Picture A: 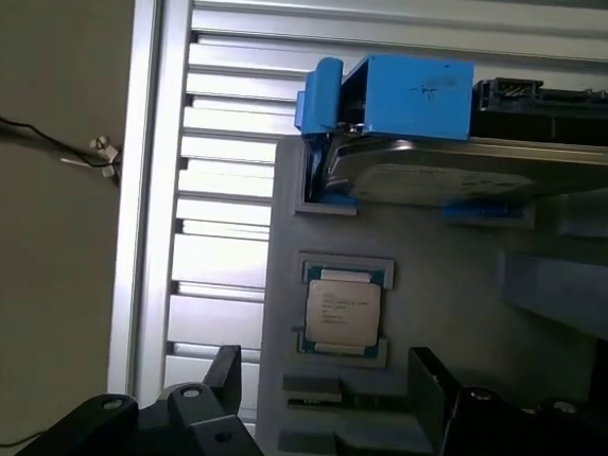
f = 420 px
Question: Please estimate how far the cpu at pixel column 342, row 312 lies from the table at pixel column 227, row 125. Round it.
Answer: 13 cm

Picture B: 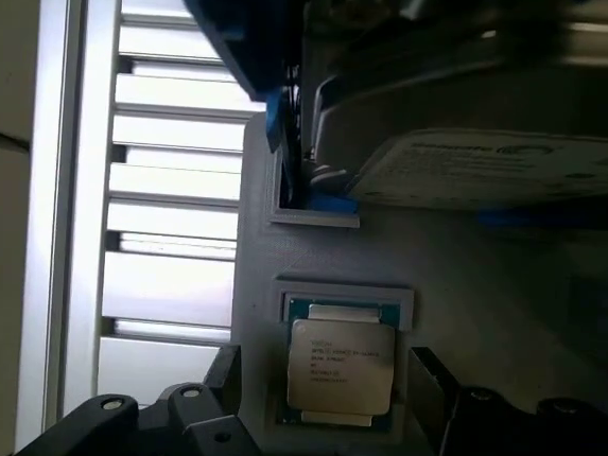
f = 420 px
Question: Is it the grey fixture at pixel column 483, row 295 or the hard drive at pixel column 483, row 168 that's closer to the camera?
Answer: the hard drive

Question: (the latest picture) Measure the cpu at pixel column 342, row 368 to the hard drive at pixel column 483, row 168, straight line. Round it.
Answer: 11 cm

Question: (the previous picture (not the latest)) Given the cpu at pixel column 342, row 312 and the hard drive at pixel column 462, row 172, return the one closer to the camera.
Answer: the hard drive

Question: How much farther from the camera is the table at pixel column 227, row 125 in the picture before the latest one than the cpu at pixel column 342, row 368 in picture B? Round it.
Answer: 9 cm

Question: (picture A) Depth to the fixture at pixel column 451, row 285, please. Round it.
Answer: 25 cm

